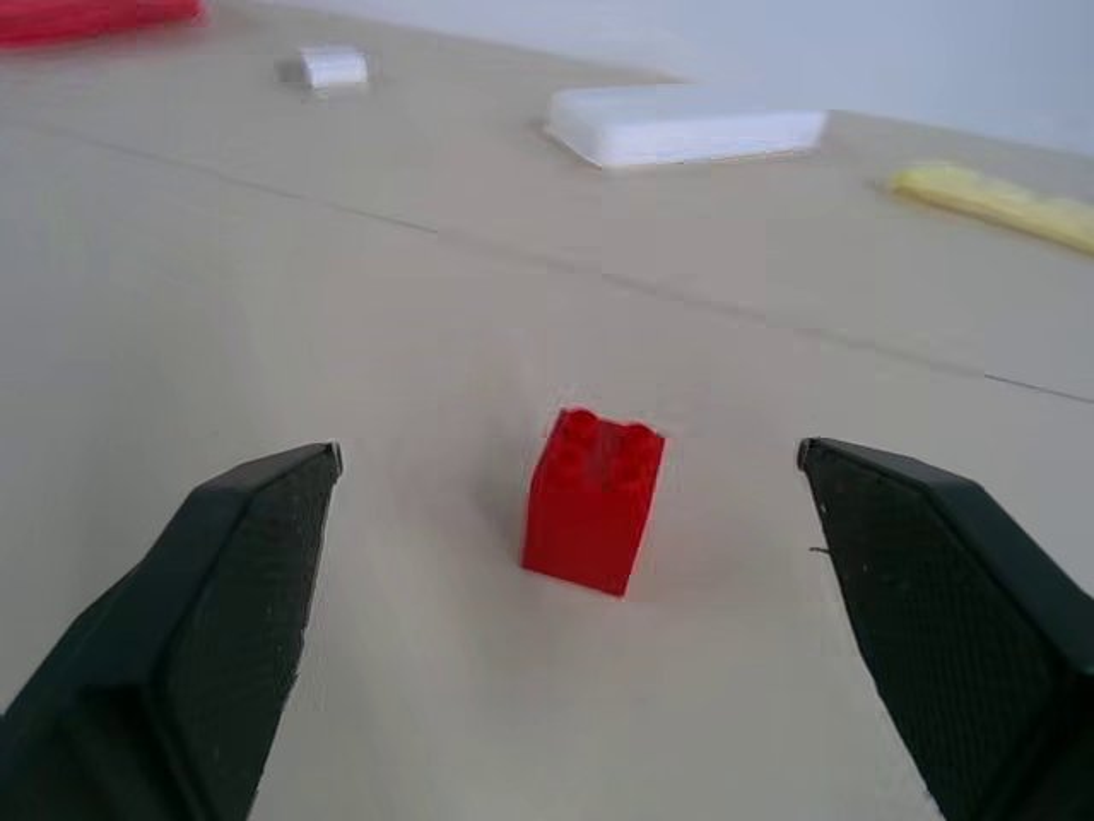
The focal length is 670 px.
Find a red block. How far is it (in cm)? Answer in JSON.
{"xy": [594, 500], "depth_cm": 16.2}
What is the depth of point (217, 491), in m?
0.07
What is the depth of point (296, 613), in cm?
8.5
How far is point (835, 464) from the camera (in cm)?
9.3
